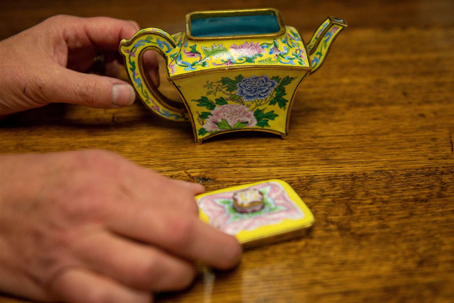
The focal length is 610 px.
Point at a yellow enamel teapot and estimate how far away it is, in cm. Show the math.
Position in the image: (229, 70)
Opposite edges: (130, 79), (324, 59)
Size in the image = √((324 - 130)² + (79 - 59)²) = 195 px
True size ≈ 13.2 cm
Distance from the camera = focal length × true size / size in the image = 610 × 13.2 / 195 = 41.3 cm
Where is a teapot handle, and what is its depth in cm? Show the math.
Position in the image: (138, 74)
Opposite edges: (138, 31), (164, 117)
Size in the image = √((164 - 138)² + (117 - 31)²) = 90 px
True size ≈ 6.1 cm
Distance from the camera = focal length × true size / size in the image = 610 × 6.1 / 90 = 41.3 cm
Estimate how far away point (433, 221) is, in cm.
37.2
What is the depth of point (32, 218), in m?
0.33
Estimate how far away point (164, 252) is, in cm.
32.7
